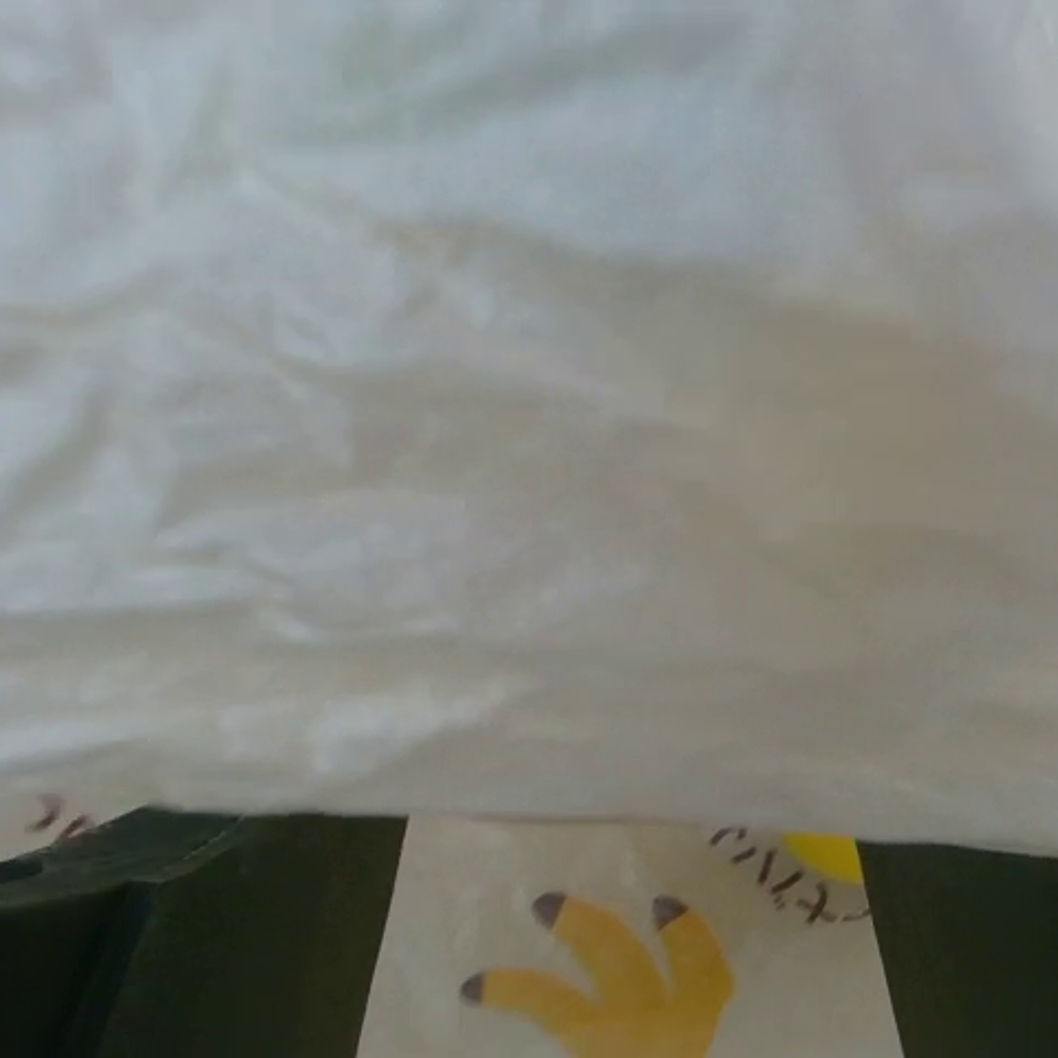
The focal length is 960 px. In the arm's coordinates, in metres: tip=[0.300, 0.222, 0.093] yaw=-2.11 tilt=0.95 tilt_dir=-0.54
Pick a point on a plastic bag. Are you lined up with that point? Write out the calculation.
Plastic bag: pixel (770, 413)
Going straight down, the gripper lands at: (630, 701)
Error right in the picture: about 0.034 m
Error up in the picture: about 0.069 m
Picture right, in the arm's axes = (cos(yaw), sin(yaw)) = (cos(-2.11), sin(-2.11)) = (-0.513, -0.858)
Picture up, in the arm's axes = (-sin(yaw), cos(yaw)) = (0.858, -0.513)
Move = error right * picture right + error up * picture up = 0.034 * (-0.513, -0.858) + 0.069 * (0.858, -0.513) = (0.042, -0.065) m
New position = tip + move = (0.300, 0.222) + (0.042, -0.065) = (0.342, 0.157) m
Length of the move = sqrt(0.042^2 + (-0.065)^2) = 0.077 m
Lined up (within 0.02 m)? 0.077 >= 0.02, so no
